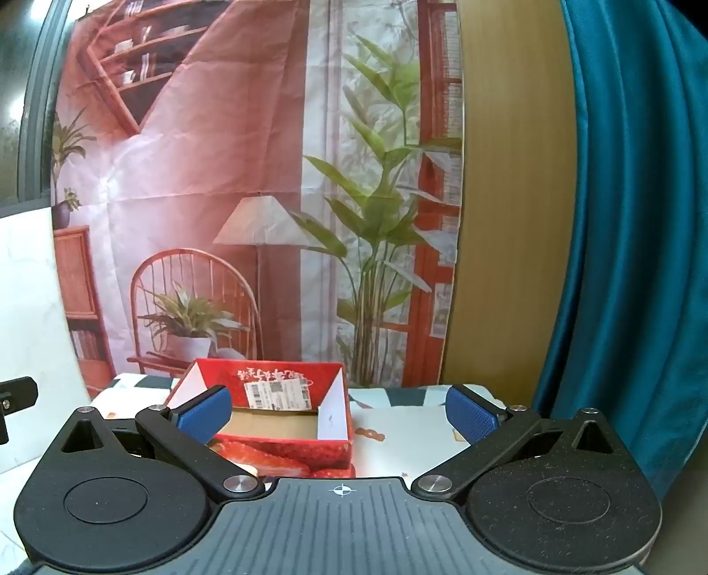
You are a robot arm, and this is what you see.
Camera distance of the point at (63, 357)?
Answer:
39.3 inches
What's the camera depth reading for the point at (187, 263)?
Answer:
33.5 inches
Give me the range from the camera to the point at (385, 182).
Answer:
30.0 inches
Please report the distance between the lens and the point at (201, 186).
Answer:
30.3 inches
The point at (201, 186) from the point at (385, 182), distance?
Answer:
18.5 inches
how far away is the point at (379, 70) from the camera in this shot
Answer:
25.5 inches
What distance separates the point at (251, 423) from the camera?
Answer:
26.4 inches
